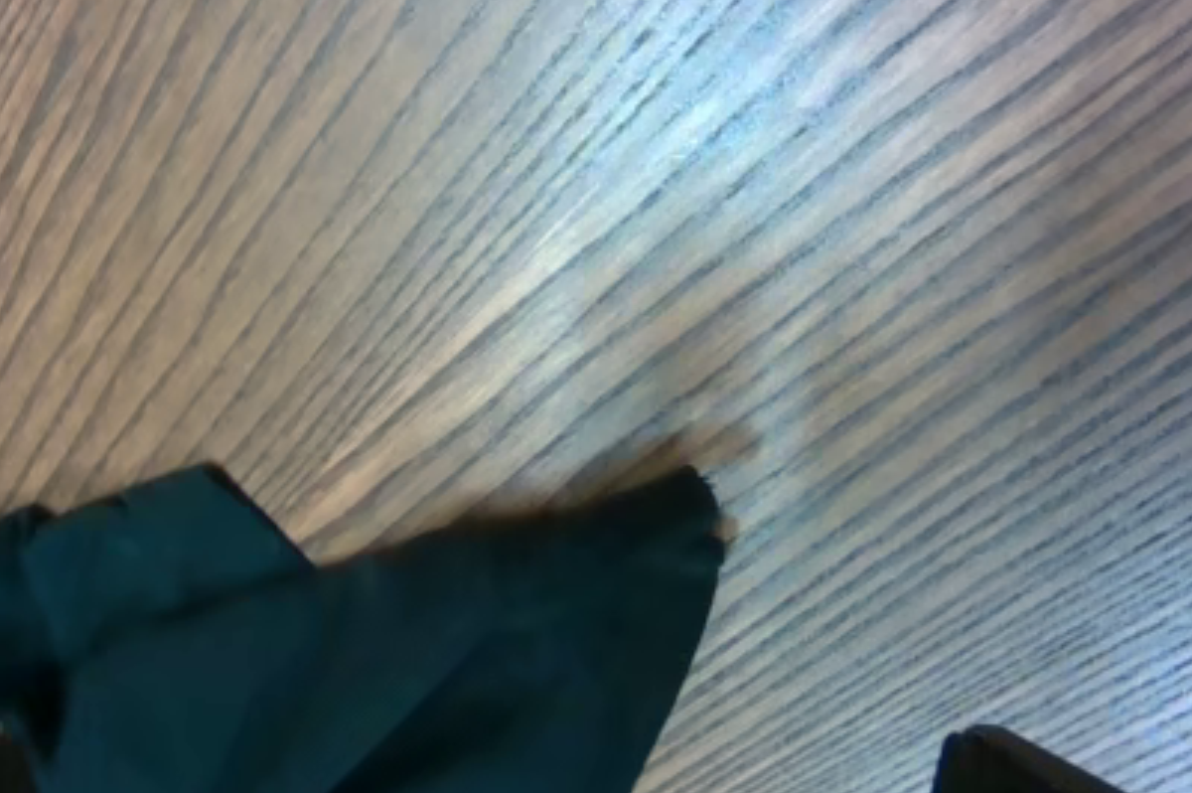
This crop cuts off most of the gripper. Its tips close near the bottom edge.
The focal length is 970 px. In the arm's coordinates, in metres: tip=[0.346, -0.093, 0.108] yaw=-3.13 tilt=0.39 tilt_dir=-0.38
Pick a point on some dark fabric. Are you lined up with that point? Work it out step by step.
Dark fabric: pixel (347, 734)
Spot straight below the gripper: (682, 440)
Error right in the image ≈ -0.071 m
Error up in the image ≈ -0.076 m
Image right, in the arm's axes = (cos(yaw), sin(yaw)) = (cos(-3.13), sin(-3.13)) = (-1.000, -0.012)
Image up, in the arm's axes = (-sin(yaw), cos(yaw)) = (0.012, -1.000)
Move = error right × image right + error up × image up = -0.071 × (-1.000, -0.012) + (-0.076) × (0.012, -1.000) = (0.070, 0.077) m
Target = tip + move = (0.346, -0.093) + (0.070, 0.077) = (0.416, -0.016) m
Length of the move = √(0.070² + 0.077²) = 0.104 m
Lined up (within 0.02 m)? 0.104 ≥ 0.02, so no
